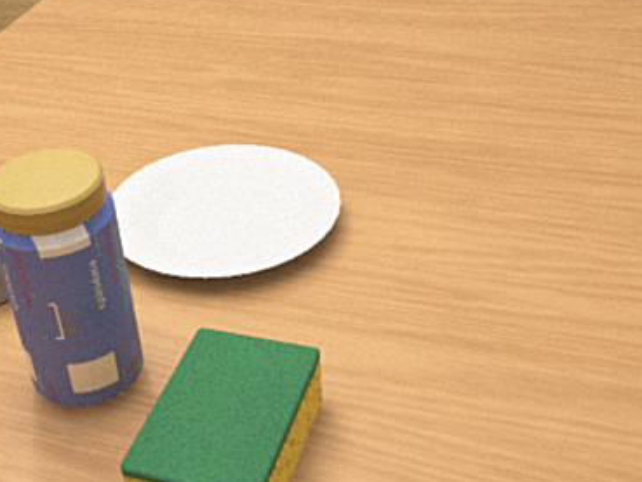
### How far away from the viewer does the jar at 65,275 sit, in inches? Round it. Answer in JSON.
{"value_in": 17}

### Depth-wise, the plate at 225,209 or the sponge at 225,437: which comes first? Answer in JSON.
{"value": "sponge"}

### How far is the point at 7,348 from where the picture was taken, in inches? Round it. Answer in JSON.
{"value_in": 21}

